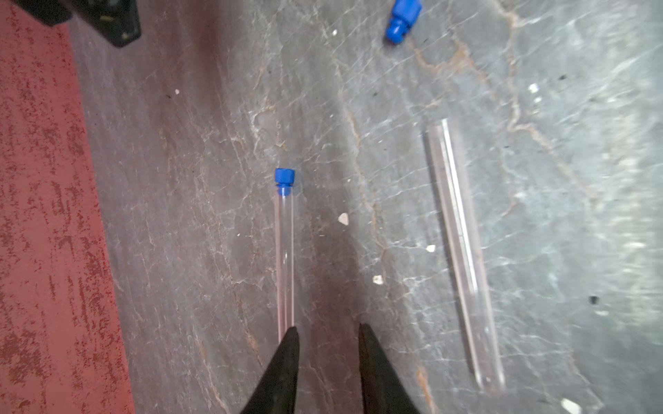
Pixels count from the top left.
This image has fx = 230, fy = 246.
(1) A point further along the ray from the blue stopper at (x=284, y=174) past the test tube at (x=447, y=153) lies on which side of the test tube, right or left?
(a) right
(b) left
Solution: a
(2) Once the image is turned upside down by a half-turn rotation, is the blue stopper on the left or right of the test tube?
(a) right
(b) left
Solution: a
